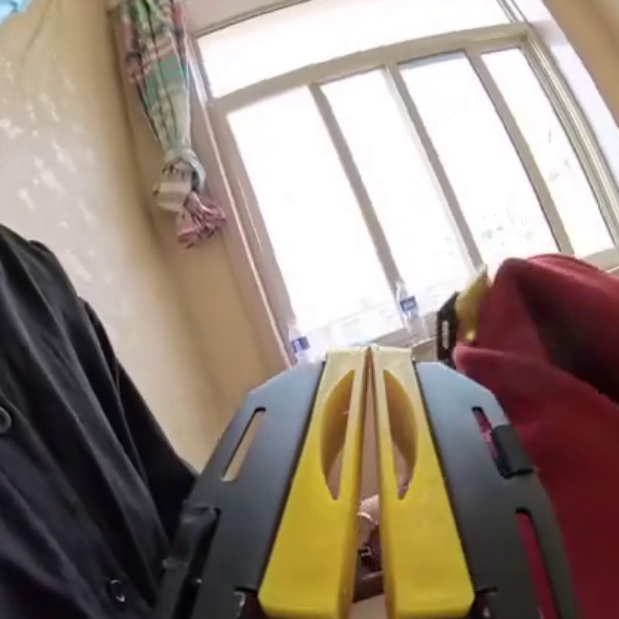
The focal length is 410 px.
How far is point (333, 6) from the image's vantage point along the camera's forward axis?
216.4 centimetres

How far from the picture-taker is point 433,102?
2052mm

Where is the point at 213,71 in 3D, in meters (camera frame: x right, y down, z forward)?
(-0.579, -1.376, 2.203)

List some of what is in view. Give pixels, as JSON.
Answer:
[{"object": "window", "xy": [419, 156]}]

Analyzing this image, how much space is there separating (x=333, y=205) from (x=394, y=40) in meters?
1.081

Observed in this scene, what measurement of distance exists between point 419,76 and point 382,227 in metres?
0.928

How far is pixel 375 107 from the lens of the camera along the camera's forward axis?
2.091 meters

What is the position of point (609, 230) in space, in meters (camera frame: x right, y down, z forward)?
(1.588, -0.473, 1.846)

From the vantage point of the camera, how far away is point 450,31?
206.9 cm

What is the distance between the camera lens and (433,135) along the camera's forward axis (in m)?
2.031

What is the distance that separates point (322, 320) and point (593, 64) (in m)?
2.023

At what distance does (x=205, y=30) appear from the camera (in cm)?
218.7

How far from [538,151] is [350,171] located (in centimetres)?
102.7

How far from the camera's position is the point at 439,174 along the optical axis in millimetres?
1998

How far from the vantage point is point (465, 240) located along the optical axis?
1.938 m
